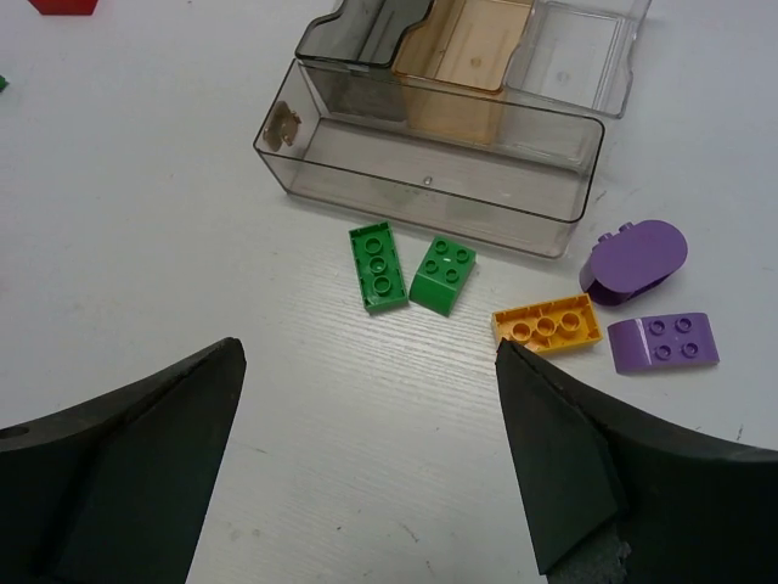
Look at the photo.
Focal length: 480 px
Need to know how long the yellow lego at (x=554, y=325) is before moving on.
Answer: 65 mm
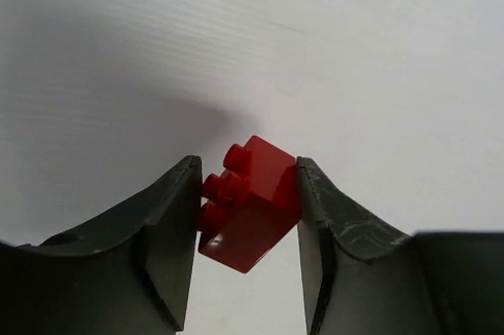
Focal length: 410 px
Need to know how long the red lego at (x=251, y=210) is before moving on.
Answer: 45 mm
